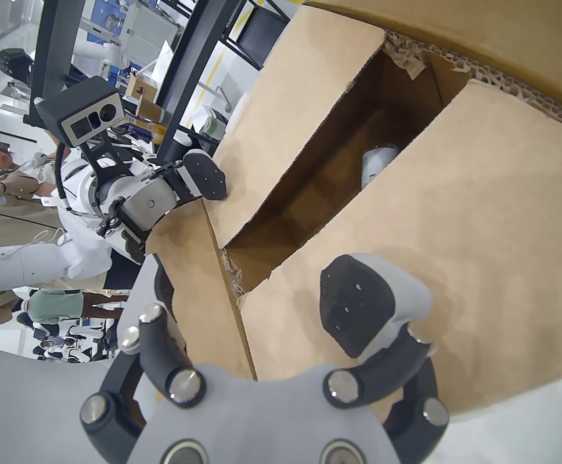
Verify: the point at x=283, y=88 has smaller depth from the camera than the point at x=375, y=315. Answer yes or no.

No.

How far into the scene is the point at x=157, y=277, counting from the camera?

Looks like 96 mm.

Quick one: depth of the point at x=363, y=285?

The depth is 82 mm.

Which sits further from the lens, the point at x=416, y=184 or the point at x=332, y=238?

The point at x=332, y=238 lies farther out.

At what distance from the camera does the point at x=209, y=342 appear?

The camera is 198 mm from the point at x=209, y=342.

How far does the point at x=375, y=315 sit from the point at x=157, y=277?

That's roughly 93 mm.

